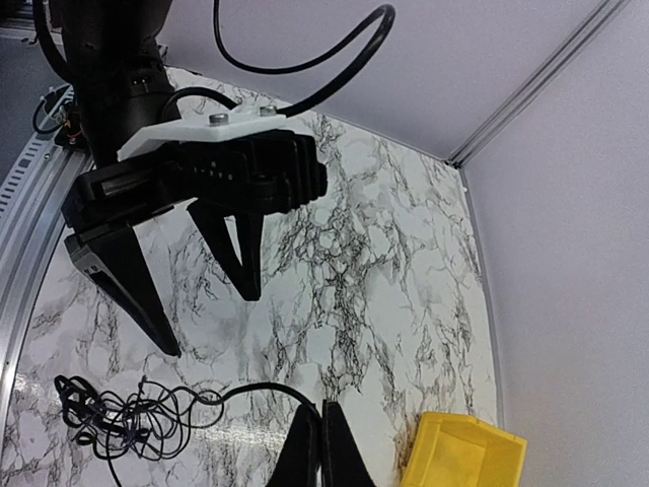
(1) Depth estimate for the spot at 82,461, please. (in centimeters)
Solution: 26.3 cm
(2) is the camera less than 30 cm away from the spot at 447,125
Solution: No
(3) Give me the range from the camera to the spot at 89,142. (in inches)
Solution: 6.3 in
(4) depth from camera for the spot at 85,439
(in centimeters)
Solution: 27.6 cm
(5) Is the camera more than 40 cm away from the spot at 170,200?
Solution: No
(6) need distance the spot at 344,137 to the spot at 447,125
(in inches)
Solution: 11.0 in
